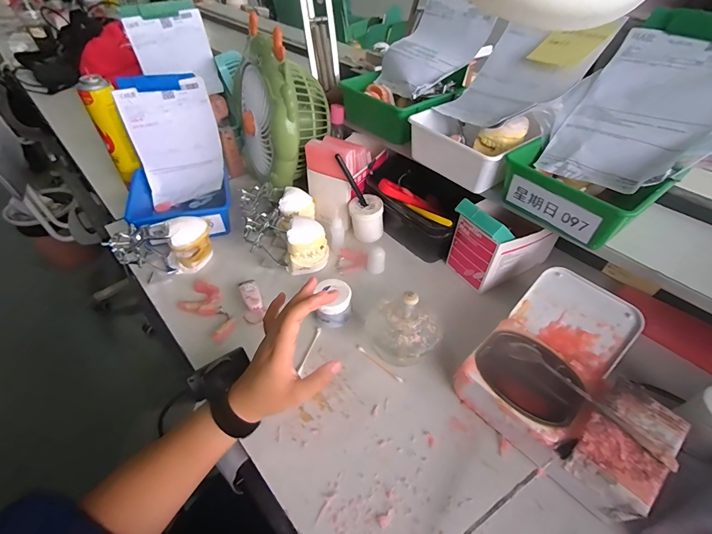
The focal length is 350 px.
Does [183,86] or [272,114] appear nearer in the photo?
[272,114]

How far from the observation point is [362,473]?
359 millimetres

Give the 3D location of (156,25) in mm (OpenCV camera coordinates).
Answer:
(-400, -485, 708)

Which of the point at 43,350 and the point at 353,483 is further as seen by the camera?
the point at 43,350

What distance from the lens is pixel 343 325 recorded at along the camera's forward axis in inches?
19.10

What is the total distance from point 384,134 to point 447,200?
0.16m

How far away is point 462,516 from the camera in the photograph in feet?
1.10

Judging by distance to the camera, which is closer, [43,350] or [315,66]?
[315,66]

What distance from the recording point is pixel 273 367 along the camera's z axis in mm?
346

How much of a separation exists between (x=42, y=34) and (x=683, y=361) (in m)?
2.01

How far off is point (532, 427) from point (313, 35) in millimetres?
696

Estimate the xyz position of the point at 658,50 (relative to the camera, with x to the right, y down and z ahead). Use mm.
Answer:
(352, -252, 411)

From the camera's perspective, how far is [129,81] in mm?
597

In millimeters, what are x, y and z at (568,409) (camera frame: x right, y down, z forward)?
(216, 145, 358)

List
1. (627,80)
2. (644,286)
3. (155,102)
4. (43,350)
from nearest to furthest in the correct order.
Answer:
(627,80) → (644,286) → (155,102) → (43,350)

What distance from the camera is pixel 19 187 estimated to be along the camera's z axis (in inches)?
43.10

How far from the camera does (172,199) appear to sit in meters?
0.68

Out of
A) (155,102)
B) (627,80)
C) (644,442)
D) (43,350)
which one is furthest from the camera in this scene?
(43,350)

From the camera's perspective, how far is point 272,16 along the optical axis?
4.351 feet

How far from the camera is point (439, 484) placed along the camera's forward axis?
0.36m

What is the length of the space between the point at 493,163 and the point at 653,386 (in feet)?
1.04

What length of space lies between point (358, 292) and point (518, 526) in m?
0.32

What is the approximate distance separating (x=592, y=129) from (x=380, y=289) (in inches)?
13.37
